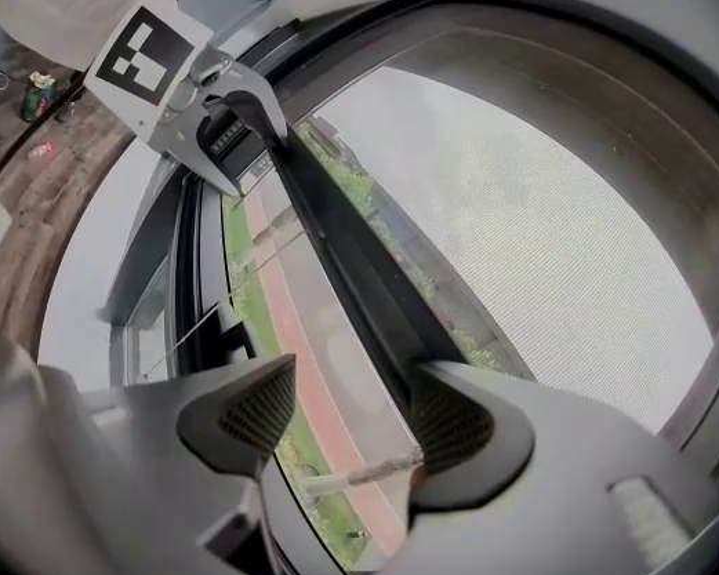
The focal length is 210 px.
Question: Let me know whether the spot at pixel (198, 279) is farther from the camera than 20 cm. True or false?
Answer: True

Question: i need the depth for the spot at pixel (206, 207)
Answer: 34.3 cm

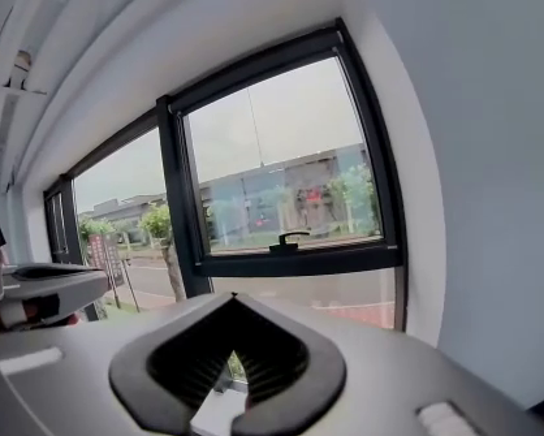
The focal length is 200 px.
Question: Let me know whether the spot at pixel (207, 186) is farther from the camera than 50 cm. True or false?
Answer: True

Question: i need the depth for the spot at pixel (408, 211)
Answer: 57.8 cm

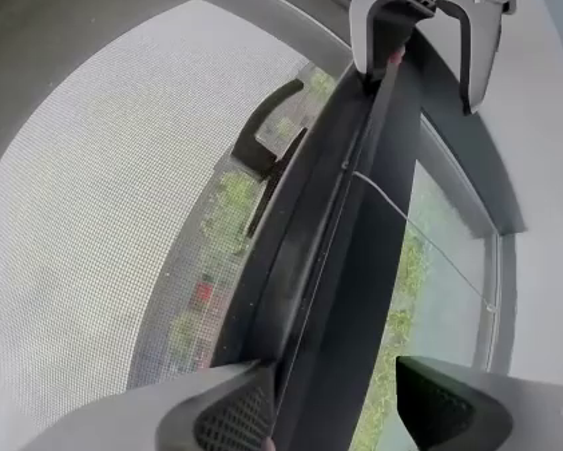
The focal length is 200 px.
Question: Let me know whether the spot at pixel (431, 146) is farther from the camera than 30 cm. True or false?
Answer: True

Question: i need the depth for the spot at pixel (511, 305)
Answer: 39.9 cm

